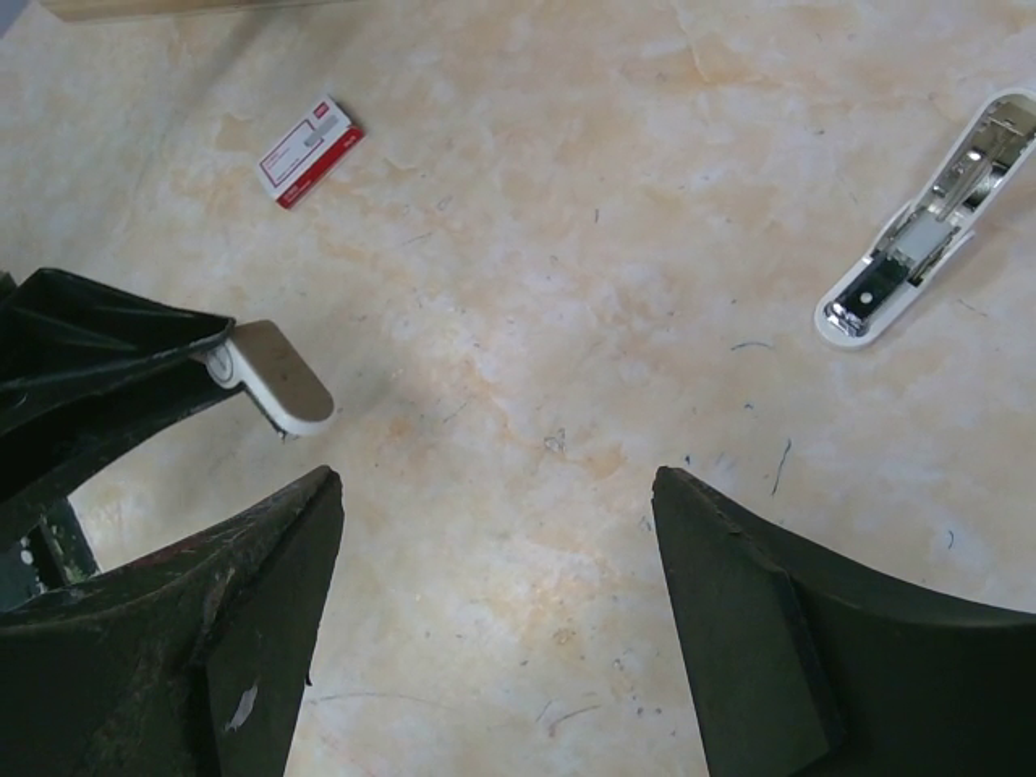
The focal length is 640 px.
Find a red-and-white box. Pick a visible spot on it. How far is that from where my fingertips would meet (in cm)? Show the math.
Where the fingertips would meet: at (502, 480), depth ≈ 14.9 cm
Red-and-white box: at (318, 141), depth ≈ 38.9 cm
Forward = object depth - fingertip depth = 38.9 - 14.9 = 24.0 cm
Right of the fingertips ≈ -11.9 cm
Down from the fingertips ≈ -17.6 cm
Total distance = sqrt(forward^2 + right^2 + down^2) = sqrt(24.0^2 + (-11.9)^2 + (-17.6)^2) = 32.1 cm
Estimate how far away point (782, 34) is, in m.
0.312
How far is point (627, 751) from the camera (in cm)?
26.4
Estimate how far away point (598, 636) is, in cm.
27.9
